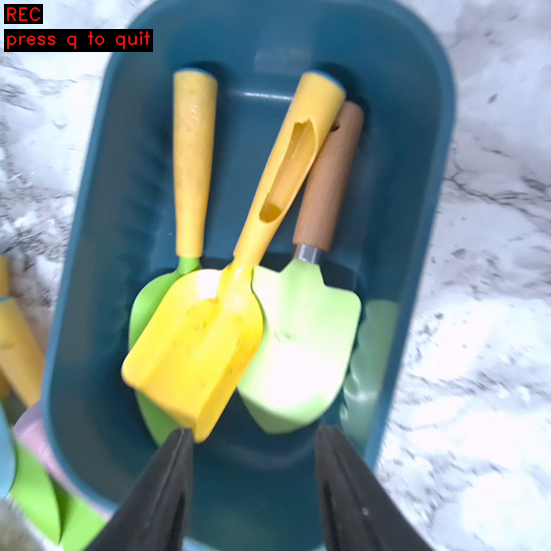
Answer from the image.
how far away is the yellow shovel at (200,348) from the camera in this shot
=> 19.0 cm
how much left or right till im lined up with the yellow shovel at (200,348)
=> left 3.0 cm
